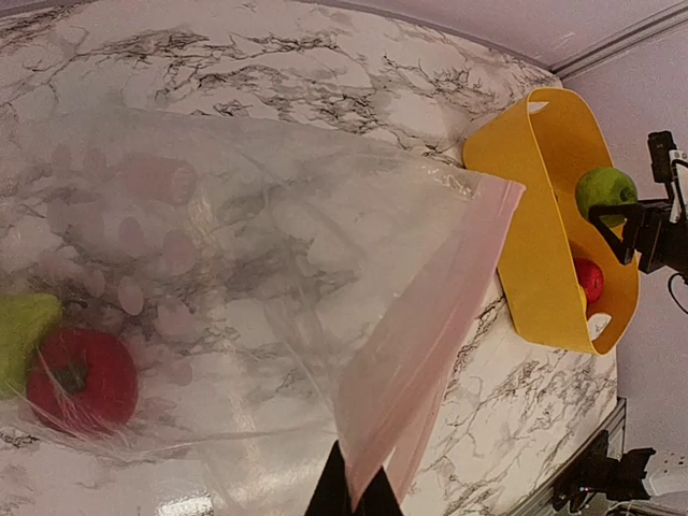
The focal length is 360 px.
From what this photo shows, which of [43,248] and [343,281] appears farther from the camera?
[343,281]

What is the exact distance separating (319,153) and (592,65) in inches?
25.40

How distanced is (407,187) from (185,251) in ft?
0.73

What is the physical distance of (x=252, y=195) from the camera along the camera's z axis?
29.6 centimetres

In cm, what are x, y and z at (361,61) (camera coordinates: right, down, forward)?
(1.2, -22.9, 36.5)

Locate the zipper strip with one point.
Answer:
(430, 344)

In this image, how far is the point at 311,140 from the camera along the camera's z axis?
1.072 ft

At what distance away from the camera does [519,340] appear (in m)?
0.43

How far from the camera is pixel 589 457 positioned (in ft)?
1.62

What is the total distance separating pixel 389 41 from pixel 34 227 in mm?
426

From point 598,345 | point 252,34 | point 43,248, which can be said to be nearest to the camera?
point 43,248

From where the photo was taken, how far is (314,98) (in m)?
0.33

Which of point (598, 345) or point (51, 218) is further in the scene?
point (598, 345)

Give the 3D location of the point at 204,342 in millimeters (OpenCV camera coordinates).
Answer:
(-115, 61, 266)

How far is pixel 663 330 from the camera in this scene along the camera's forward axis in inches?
20.74

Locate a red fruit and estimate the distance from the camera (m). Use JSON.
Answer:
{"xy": [84, 380], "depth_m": 0.202}

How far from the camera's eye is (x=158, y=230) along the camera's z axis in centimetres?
25.8

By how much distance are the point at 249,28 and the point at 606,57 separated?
668mm

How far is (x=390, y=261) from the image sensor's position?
0.34 meters
